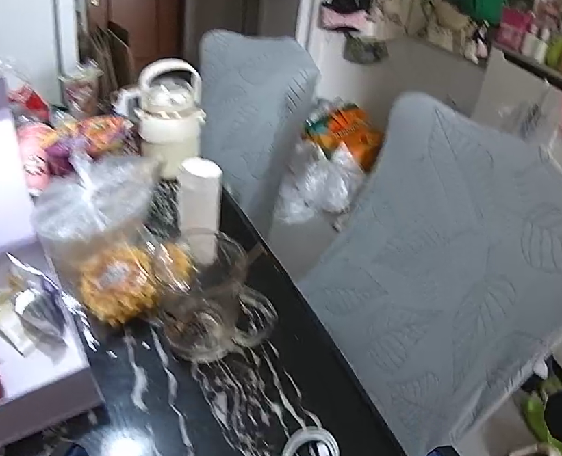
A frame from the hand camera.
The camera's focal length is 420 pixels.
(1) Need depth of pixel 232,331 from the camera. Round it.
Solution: ~40 centimeters
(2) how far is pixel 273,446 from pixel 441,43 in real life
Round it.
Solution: ~243 centimeters
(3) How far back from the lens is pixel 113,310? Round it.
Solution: ~41 centimeters
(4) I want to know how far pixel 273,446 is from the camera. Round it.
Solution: ~34 centimeters
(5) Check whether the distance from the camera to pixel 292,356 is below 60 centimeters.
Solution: Yes
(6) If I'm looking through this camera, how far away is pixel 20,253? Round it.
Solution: ~45 centimeters
